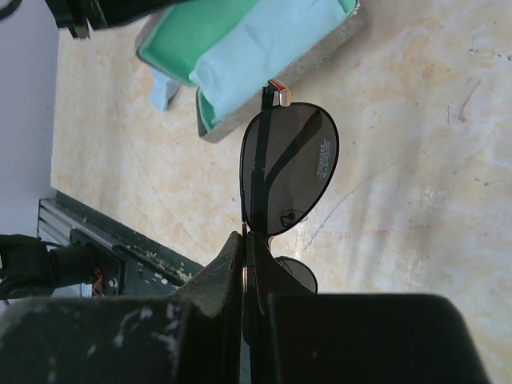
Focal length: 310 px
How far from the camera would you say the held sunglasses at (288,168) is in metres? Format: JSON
{"estimate_m": 0.147}
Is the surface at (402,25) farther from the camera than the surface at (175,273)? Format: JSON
{"estimate": false}
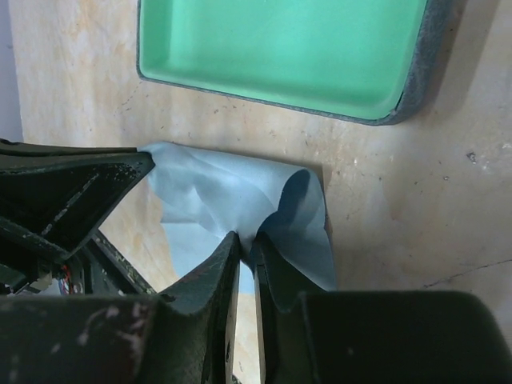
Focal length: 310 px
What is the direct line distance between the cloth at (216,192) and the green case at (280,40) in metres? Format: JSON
{"estimate_m": 0.082}
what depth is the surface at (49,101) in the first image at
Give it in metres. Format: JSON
{"estimate_m": 0.702}
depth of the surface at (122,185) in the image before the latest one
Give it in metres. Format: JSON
{"estimate_m": 0.482}
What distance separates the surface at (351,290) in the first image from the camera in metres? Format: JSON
{"estimate_m": 0.249}
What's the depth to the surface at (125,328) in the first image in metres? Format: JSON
{"estimate_m": 0.031}
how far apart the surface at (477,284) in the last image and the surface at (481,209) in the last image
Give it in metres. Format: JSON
{"estimate_m": 0.023}
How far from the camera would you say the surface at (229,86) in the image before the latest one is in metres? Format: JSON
{"estimate_m": 0.281}
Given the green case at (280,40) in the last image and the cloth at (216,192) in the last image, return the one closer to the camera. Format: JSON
{"estimate": "green case"}
